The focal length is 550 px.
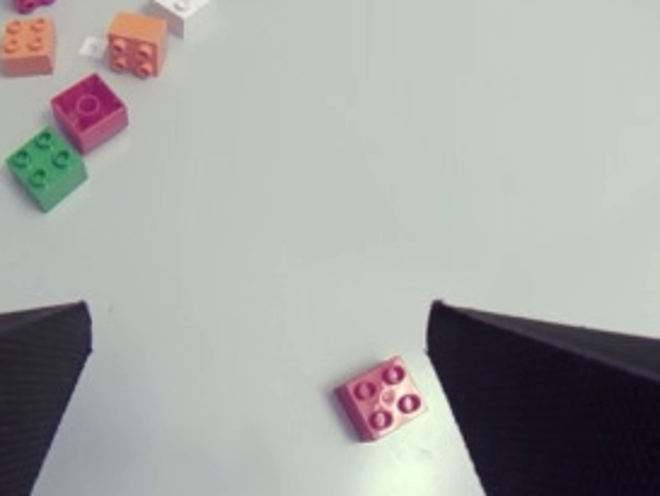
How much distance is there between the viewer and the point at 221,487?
0.784 ft

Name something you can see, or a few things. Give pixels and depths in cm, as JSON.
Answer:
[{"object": "lone red brick", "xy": [378, 400], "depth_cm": 25.4}]

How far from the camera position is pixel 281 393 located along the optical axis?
0.861 feet

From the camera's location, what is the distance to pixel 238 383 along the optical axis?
25.9 centimetres

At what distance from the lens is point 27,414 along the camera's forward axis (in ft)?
0.25

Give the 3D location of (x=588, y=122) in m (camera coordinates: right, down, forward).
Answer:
(0.204, -0.091, 0.387)

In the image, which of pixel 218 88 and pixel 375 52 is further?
pixel 375 52

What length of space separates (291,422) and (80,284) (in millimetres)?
124

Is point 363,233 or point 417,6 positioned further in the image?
point 417,6

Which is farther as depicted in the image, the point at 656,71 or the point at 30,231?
the point at 656,71

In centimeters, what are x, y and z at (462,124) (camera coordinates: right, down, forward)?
(8.9, -8.0, 35.2)

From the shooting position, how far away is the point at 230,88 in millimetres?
319

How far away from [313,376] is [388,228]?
3.69 inches

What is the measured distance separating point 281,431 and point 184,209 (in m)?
0.13

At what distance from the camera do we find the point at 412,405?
0.845 feet

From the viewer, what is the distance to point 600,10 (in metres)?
0.46

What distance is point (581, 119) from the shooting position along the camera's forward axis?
0.39m

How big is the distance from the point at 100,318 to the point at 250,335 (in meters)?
0.07
